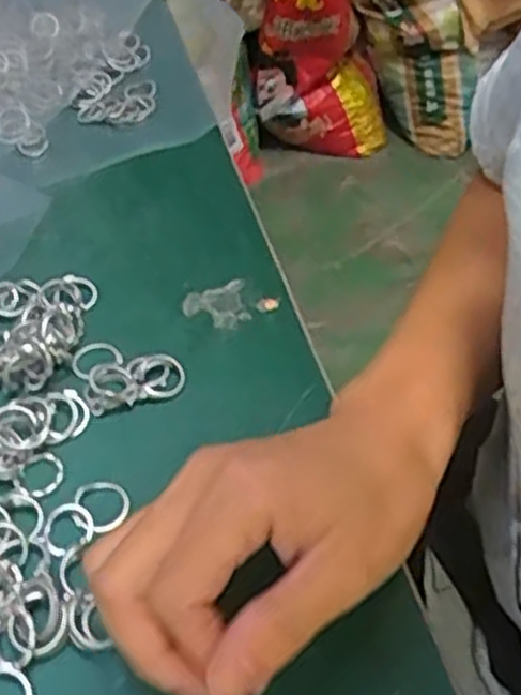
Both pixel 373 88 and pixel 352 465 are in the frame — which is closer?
pixel 352 465

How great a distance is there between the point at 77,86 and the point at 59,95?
0.015 m

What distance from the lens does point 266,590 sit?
0.834 ft

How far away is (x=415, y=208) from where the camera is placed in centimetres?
170.4

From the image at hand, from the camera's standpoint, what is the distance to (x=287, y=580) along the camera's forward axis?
254 mm

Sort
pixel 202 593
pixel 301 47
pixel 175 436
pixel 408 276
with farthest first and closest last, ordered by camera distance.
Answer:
pixel 301 47 > pixel 408 276 > pixel 175 436 > pixel 202 593

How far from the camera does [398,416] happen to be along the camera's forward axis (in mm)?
301

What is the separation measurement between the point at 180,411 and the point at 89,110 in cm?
26.5

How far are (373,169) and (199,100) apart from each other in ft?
4.302

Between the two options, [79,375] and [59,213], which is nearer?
[79,375]

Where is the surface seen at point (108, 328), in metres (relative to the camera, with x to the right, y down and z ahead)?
(-0.074, -0.009, 0.414)

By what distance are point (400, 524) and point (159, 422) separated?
13.7cm

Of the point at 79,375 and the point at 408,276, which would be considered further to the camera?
the point at 408,276

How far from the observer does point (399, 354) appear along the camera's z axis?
341mm

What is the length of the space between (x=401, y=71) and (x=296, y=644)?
5.686ft

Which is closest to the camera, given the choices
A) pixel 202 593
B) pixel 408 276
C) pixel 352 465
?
pixel 202 593

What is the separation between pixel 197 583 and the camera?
24.3 cm

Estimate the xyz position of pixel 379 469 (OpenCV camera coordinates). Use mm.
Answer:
(38, 39, 278)

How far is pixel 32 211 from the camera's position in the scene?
0.456 meters

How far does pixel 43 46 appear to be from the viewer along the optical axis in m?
0.588

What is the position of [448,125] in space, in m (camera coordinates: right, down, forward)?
(0.408, -0.482, 1.862)

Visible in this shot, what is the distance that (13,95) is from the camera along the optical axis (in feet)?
1.808

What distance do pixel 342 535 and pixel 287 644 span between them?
3.5 centimetres
